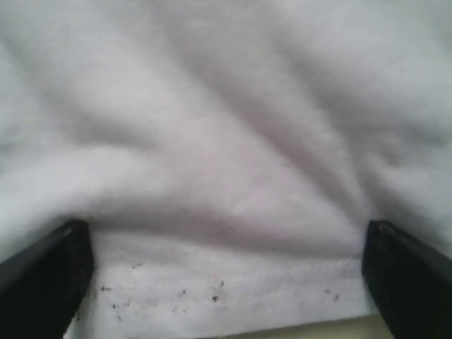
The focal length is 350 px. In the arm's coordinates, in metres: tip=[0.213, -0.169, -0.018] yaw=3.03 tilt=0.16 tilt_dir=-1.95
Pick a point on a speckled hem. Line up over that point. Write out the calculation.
Speckled hem: pixel (226, 289)
Where the gripper would land: (229, 246)
Gap right in the picture ≈ -0.002 m
Gap up in the picture ≈ -0.013 m
Picture right, in the arm's axes = (cos(yaw), sin(yaw)) = (cos(3.03), sin(3.03)) = (-0.994, 0.111)
Picture up, in the arm's axes = (-sin(yaw), cos(yaw)) = (-0.111, -0.994)
Move = gap right * picture right + gap up * picture up = -0.002 * (-0.994, 0.111) + (-0.013) * (-0.111, -0.994) = (0.003, 0.013) m
Goal = tip + move = (0.213, -0.169) + (0.003, 0.013) = (0.216, -0.156) m
Distance to move = sqrt(0.003^2 + 0.013^2) = 0.013 m
Lined up already (within 0.02 m)? 0.013 < 0.02, so yes
